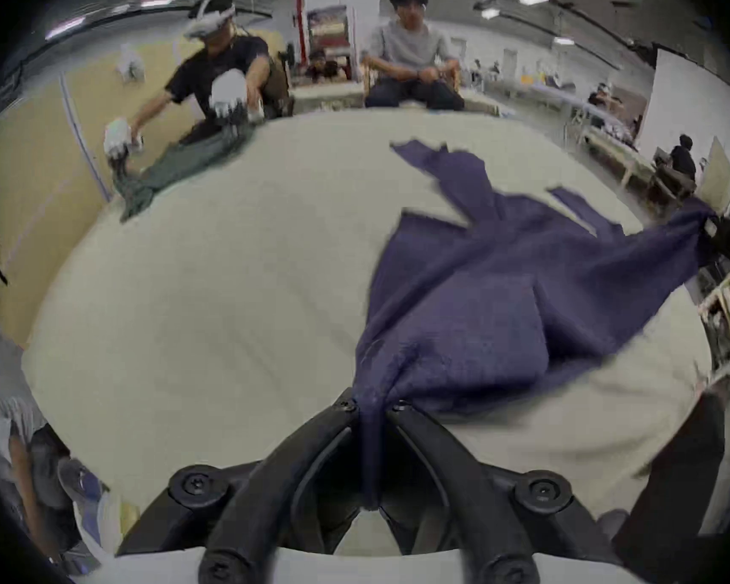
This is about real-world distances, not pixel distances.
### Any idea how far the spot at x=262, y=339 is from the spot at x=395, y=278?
152mm

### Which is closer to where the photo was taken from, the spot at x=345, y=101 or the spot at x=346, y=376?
The spot at x=346, y=376

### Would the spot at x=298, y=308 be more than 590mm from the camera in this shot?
No

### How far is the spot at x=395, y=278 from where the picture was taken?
250mm

